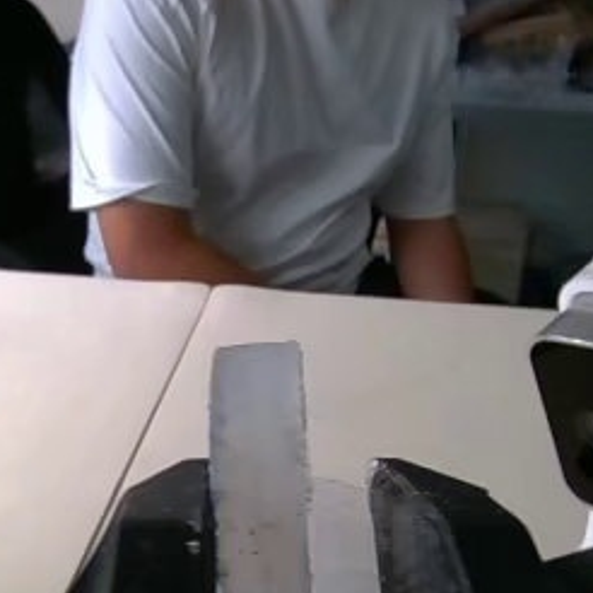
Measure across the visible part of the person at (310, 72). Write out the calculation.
Real size ~ 39.6 cm
Edges: (71, 72), (454, 72)
Size in the image = 454 - 71 = 383 px
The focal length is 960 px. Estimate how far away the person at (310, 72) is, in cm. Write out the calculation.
Depth = focal length * real size / size in the image = 960 * 39.6 / 383 = 99.3 cm
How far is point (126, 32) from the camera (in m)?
0.865
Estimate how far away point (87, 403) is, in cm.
56.1
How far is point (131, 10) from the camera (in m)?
0.863
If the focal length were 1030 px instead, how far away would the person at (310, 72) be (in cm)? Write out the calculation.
Depth = focal length * real size / size in the image = 1030 * 39.6 / 383 = 106.5 cm
